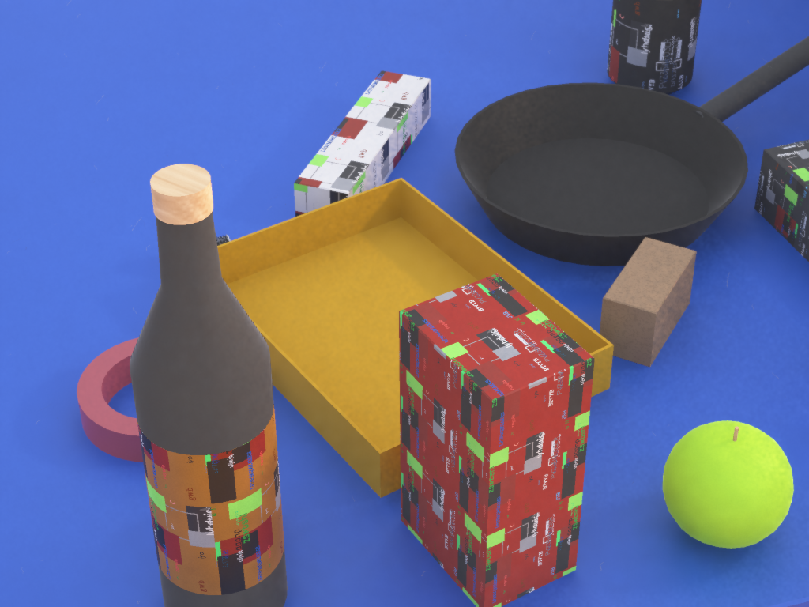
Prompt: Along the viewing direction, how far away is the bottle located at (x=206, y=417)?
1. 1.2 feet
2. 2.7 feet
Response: 2.

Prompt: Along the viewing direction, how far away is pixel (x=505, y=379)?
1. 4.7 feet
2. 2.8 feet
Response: 2.

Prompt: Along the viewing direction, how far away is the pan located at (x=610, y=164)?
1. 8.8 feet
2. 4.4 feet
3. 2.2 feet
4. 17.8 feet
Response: 2.

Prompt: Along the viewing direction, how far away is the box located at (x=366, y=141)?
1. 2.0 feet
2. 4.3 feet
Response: 2.

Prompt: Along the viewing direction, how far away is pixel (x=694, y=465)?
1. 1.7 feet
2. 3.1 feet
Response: 2.

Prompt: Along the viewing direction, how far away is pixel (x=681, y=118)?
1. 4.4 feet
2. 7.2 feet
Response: 1.

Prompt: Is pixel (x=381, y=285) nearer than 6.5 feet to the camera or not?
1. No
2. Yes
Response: 2.

